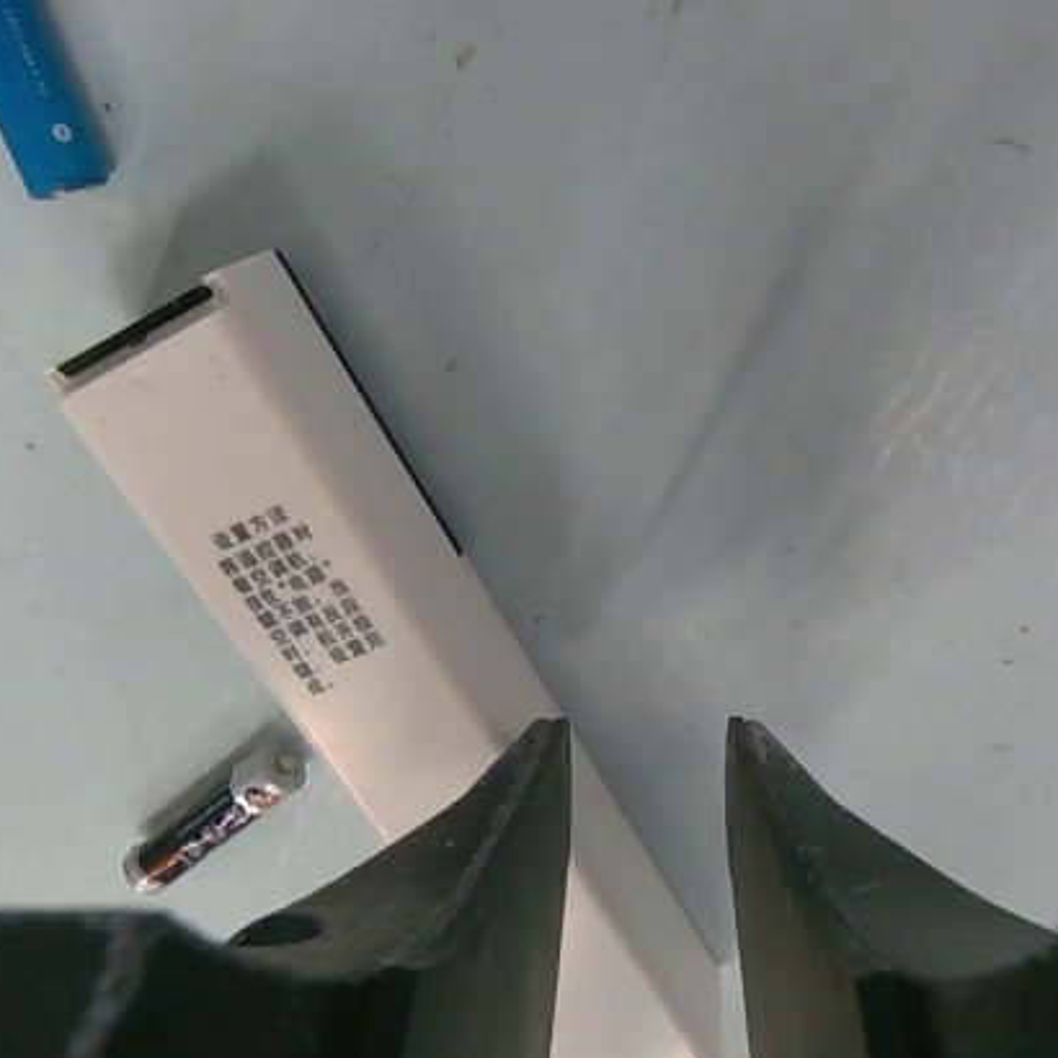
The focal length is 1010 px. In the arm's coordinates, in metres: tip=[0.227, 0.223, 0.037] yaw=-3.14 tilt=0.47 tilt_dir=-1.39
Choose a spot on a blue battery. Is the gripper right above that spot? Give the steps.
Blue battery: pixel (9, 39)
Spot straight below the gripper: (658, 676)
Error right in the picture ~ -0.081 m
Error up in the picture ~ 0.093 m
Picture right, in the arm's axes = (cos(yaw), sin(yaw)) = (cos(-3.14), sin(-3.14)) = (-1.000, -0.002)
Picture up, in the arm's axes = (-sin(yaw), cos(yaw)) = (0.002, -1.000)
Move = error right * picture right + error up * picture up = -0.081 * (-1.000, -0.002) + 0.093 * (0.002, -1.000) = (0.081, -0.093) m
New position = tip + move = (0.227, 0.223) + (0.081, -0.093) = (0.308, 0.130) m
Distance to move = sqrt(0.081**2 + (-0.093)**2) = 0.123 m
Lined up (within 0.02 m)? 0.123 >= 0.02, so no
